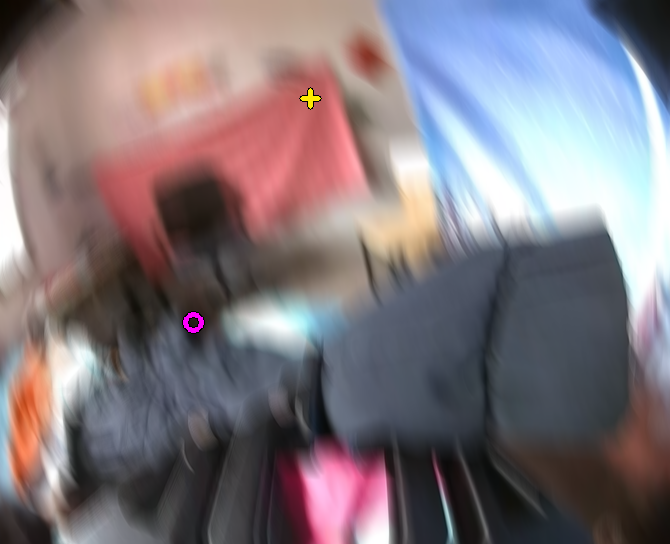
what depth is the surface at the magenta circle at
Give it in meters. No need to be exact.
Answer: 1.51 m
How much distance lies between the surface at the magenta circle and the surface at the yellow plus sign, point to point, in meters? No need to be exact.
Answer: 1.73 m
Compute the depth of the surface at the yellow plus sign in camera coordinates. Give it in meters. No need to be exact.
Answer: 1.46 m
